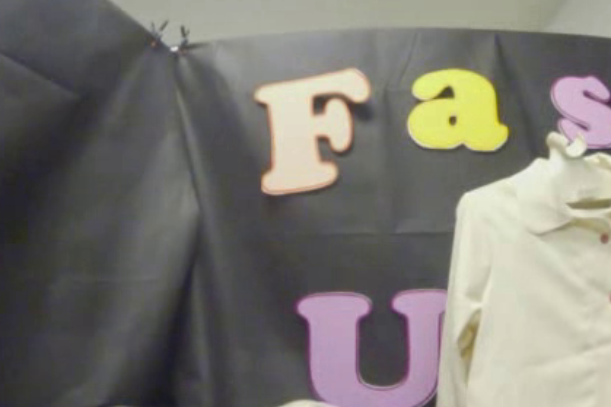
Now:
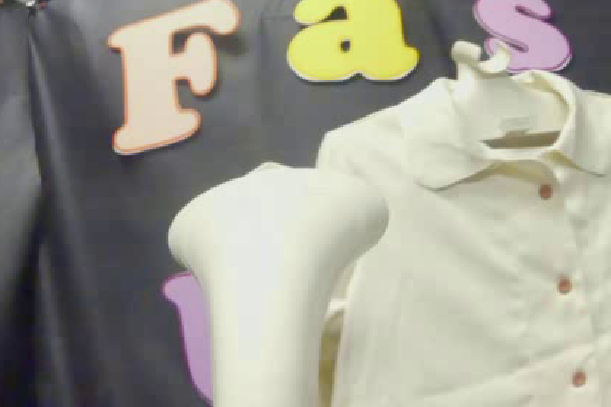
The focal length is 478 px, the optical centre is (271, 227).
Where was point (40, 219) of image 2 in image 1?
[196, 242]
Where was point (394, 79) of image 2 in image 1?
[490, 150]
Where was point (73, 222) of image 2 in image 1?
[217, 247]
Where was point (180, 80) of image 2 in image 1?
[320, 137]
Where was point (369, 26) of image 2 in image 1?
[471, 105]
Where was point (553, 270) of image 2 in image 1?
[608, 289]
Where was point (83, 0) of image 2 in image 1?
[226, 54]
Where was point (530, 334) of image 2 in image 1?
[593, 329]
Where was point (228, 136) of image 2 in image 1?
[358, 187]
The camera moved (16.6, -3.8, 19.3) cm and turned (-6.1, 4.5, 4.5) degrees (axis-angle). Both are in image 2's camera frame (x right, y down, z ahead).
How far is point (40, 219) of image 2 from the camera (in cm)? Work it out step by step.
Match in image 1: (196, 242)
Lens distortion: too large to triangulate
Depth by eye ~ 75.2 cm
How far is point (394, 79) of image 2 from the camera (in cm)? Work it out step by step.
Match in image 1: (490, 150)
Lens distortion: too large to triangulate
Depth by eye ~ 76.9 cm
